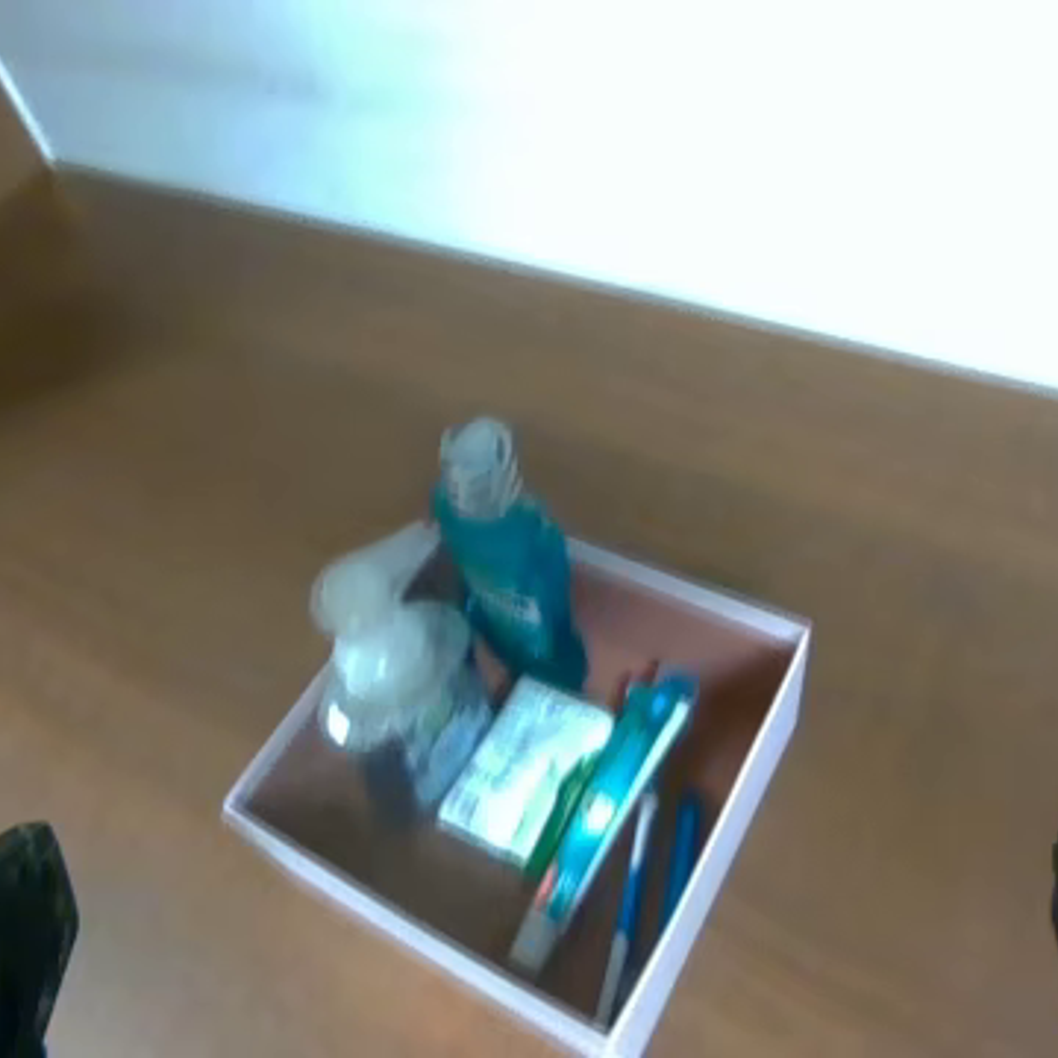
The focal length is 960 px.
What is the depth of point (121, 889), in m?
0.493
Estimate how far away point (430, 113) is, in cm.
70.6
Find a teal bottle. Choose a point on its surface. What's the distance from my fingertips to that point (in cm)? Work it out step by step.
Where the fingertips would meet: pixel (524, 876), depth ≈ 9.5 cm
Teal bottle: pixel (506, 542), depth ≈ 42.7 cm
Forward = object depth - fingertip depth = 42.7 - 9.5 = 33.2 cm
Right of the fingertips ≈ -0.8 cm
Down from the fingertips ≈ -2.8 cm
Distance = √(forward² + right² + down²) = √(33.2² + (-0.8)² + (-2.8)²) = 33.3 cm
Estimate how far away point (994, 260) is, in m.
0.565
